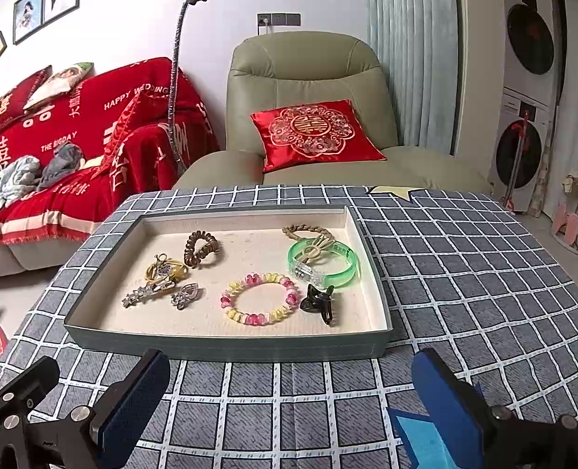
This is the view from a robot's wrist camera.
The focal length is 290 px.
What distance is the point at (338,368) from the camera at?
About 20.3 centimetres
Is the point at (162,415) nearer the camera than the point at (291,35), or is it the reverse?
The point at (162,415)
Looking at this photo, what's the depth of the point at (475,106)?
About 98.6 centimetres
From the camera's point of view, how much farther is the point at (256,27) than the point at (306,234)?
About 103.3 centimetres
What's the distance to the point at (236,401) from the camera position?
About 18.0 centimetres
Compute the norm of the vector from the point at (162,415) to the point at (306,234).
About 26.9 centimetres
